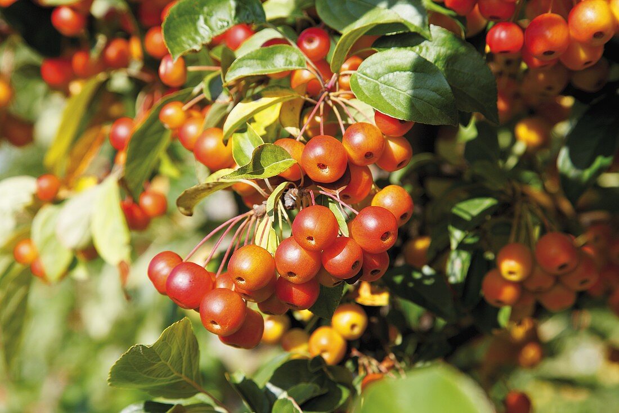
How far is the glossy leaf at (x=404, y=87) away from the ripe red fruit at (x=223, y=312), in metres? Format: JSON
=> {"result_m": 0.07}
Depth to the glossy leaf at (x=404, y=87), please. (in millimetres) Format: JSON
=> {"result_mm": 207}
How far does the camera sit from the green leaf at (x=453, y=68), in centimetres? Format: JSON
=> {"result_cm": 22}
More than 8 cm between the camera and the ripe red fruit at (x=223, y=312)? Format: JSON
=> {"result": true}
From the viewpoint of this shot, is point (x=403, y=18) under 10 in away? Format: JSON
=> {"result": true}
